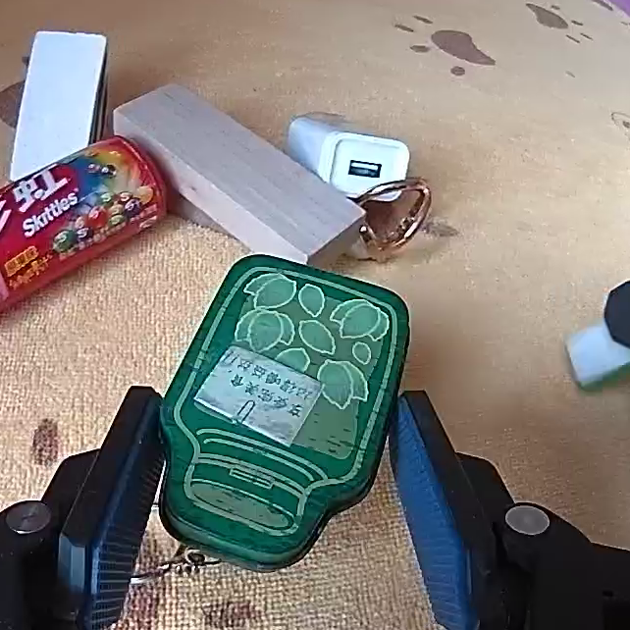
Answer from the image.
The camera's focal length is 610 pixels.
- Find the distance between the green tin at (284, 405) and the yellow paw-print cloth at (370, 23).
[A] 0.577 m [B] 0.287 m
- [B]
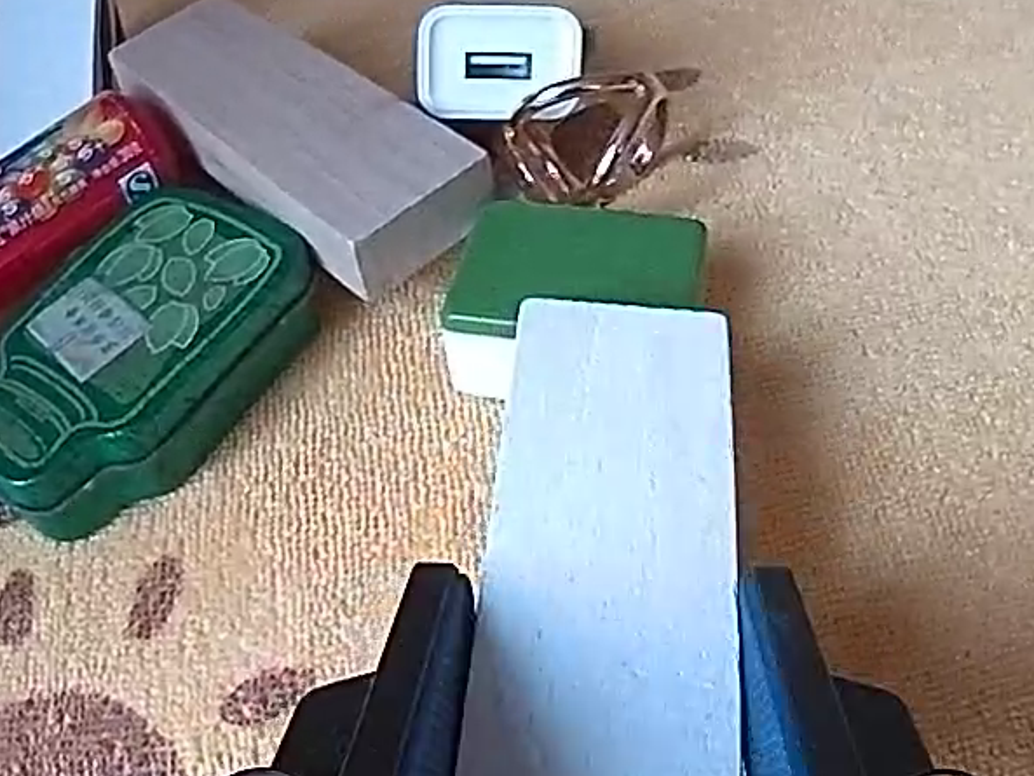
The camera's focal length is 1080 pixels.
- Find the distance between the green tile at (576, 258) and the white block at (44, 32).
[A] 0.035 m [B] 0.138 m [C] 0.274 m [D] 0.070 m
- [B]
